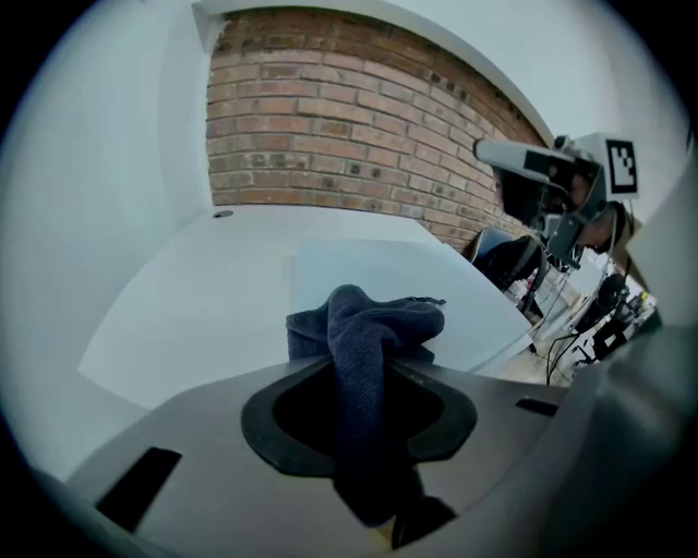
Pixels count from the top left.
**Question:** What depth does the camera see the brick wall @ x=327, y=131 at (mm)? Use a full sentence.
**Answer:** In this image, the depth of the brick wall @ x=327, y=131 is roughly 415 millimetres.

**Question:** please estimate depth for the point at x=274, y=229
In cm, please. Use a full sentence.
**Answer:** The point at x=274, y=229 sits 39.1 centimetres from the camera.

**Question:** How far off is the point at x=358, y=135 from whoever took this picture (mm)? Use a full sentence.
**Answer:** The range from the camera to the point at x=358, y=135 is 439 millimetres.

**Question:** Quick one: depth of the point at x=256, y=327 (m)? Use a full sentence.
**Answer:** From where the picture was taken, the point at x=256, y=327 is about 0.186 metres away.

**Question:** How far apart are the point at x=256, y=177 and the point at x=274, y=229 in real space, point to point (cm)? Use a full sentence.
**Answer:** The segment joining the point at x=256, y=177 and the point at x=274, y=229 has a length of 25.3 centimetres.

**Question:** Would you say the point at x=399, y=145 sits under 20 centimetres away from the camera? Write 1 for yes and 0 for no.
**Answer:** 0

